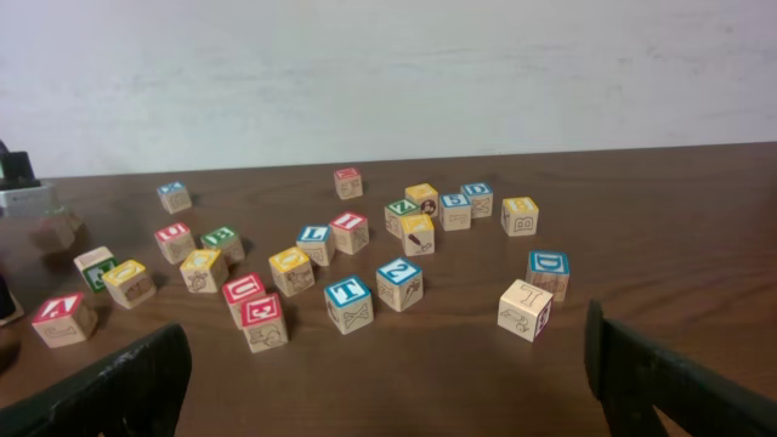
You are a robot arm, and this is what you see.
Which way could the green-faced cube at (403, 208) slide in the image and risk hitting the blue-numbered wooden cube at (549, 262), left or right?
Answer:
Right.
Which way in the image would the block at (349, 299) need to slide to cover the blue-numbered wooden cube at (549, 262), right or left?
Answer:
Right.
